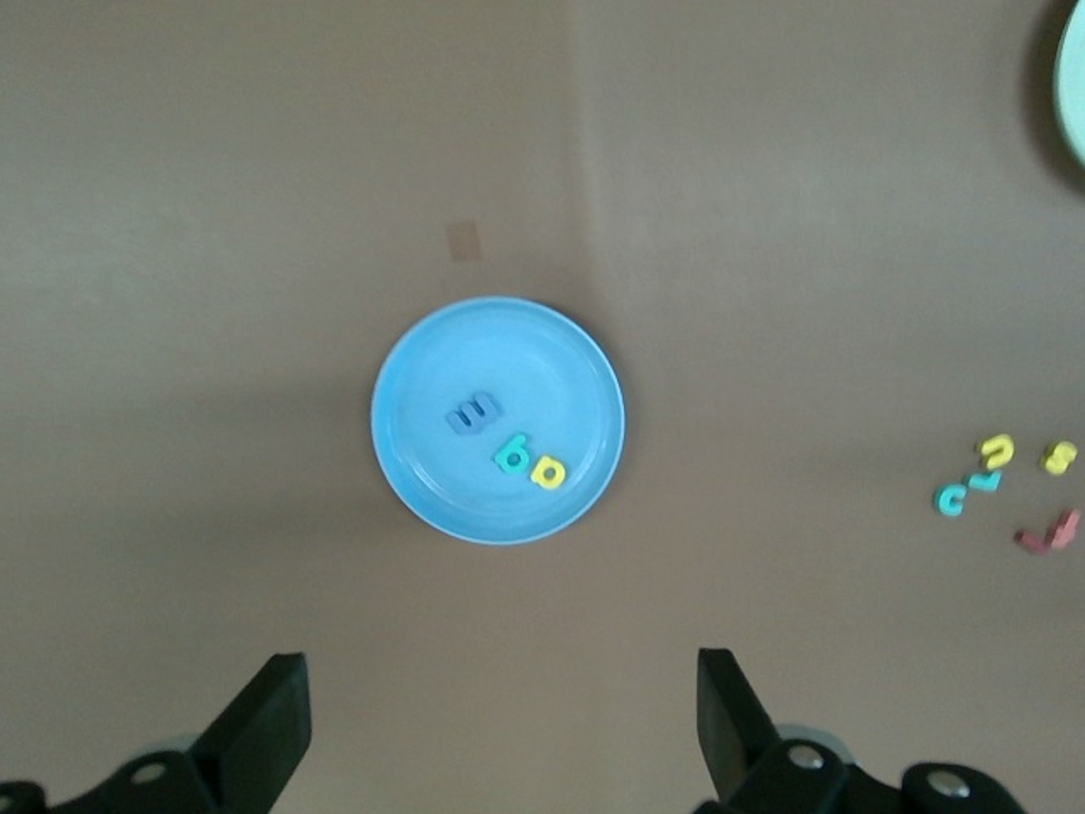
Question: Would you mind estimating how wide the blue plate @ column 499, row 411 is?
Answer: The real width of the blue plate @ column 499, row 411 is roughly 19.8 cm.

